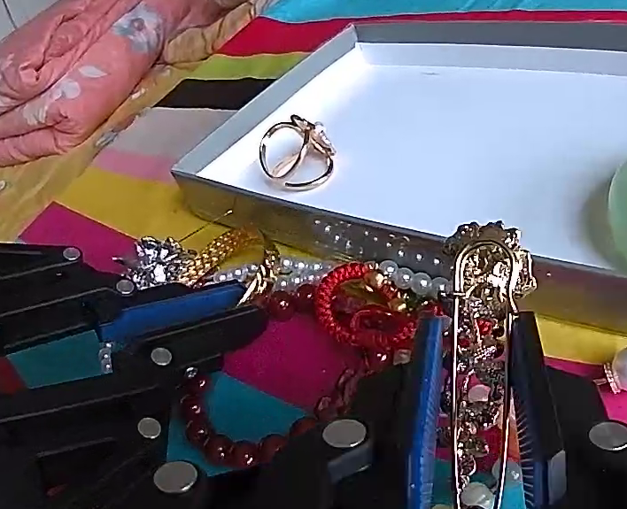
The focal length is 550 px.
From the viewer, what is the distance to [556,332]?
0.164 m

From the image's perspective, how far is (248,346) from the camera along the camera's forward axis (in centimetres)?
21.8

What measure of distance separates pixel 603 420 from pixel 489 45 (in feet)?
0.901

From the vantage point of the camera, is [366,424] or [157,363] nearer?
[366,424]

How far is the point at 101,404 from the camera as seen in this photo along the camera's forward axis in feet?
0.498

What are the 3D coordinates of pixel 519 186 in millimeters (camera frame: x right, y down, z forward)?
(87, -29, 218)

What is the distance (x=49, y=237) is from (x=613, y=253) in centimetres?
37.1

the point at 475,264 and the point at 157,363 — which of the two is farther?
the point at 157,363

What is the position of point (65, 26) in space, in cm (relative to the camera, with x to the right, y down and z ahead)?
(-57.6, -45.8, 103.6)

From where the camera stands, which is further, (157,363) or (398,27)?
(398,27)

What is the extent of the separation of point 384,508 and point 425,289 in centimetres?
12.6

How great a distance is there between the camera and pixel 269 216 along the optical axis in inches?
9.50

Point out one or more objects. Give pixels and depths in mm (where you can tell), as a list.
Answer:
- folded pink quilt [54, 82]: 1017 mm
- gold double-ring clip [298, 153]
- long gold pin brooch [488, 286]: 116 mm

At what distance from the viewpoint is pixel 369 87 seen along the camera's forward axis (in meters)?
0.338

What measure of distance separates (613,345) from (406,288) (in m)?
0.075

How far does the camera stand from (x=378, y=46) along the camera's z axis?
0.351 metres

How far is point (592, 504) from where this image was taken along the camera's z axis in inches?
2.45

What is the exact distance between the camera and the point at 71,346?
0.270 metres
